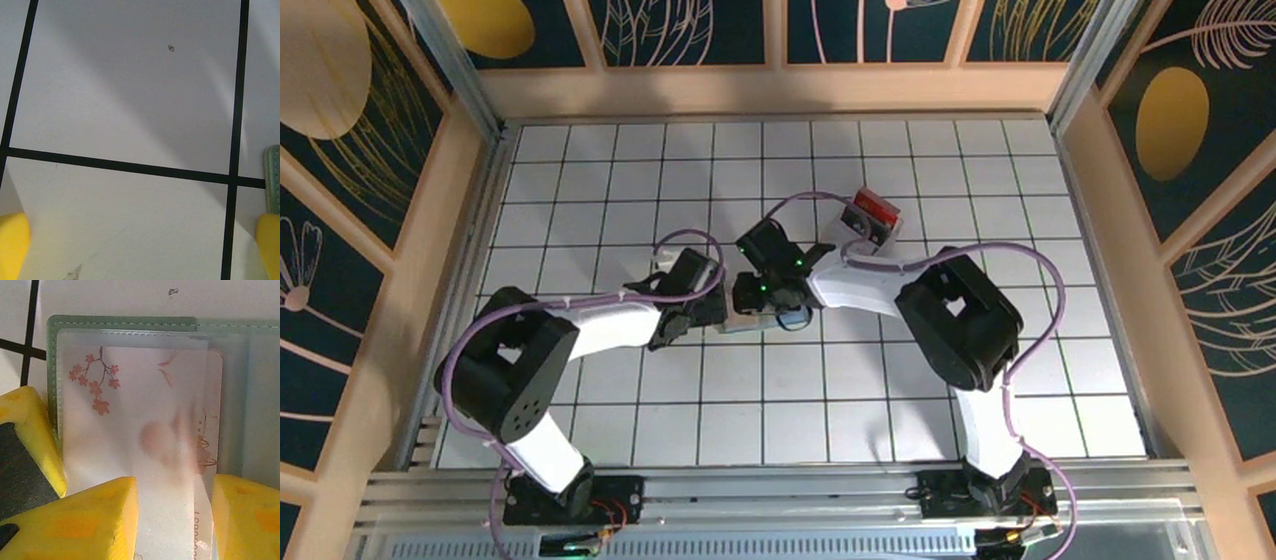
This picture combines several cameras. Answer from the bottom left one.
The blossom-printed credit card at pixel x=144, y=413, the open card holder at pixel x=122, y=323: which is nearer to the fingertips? It's the blossom-printed credit card that's closer.
